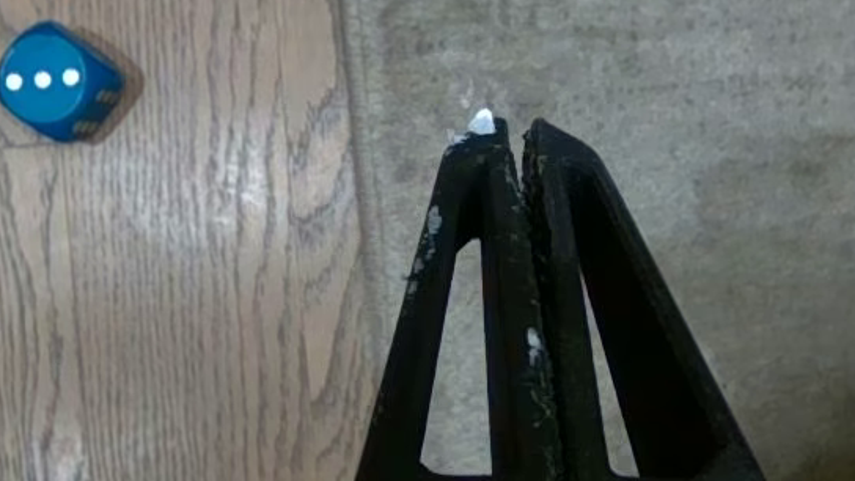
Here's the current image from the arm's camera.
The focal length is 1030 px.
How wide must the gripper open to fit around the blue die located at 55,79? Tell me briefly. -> About 5.9 cm across.
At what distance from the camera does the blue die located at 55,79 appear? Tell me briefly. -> 51.7 cm, roughly.
